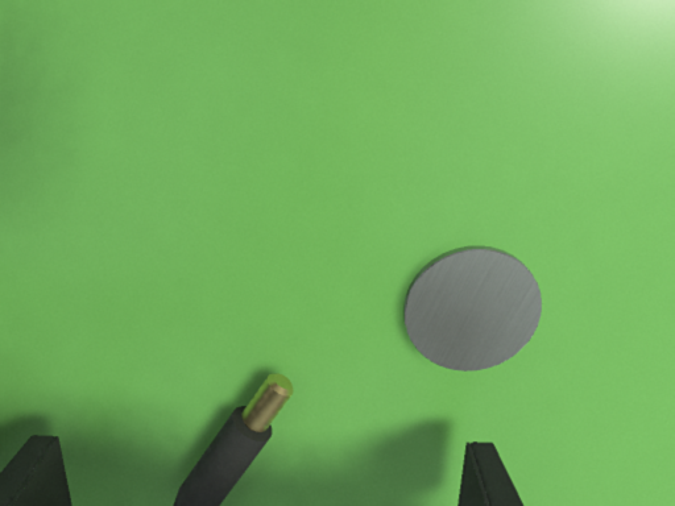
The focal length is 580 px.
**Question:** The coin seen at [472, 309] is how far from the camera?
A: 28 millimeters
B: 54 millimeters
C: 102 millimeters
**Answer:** C: 102 millimeters

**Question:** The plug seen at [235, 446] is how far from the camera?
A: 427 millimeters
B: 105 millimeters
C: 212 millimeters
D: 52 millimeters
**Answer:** B: 105 millimeters

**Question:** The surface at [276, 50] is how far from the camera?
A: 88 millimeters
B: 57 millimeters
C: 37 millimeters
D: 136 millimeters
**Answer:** A: 88 millimeters

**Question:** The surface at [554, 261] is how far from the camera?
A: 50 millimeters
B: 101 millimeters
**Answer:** B: 101 millimeters

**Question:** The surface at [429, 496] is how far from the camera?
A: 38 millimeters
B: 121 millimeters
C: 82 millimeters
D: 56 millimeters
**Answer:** B: 121 millimeters

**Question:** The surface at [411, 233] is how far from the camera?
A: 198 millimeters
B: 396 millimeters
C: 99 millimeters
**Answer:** C: 99 millimeters

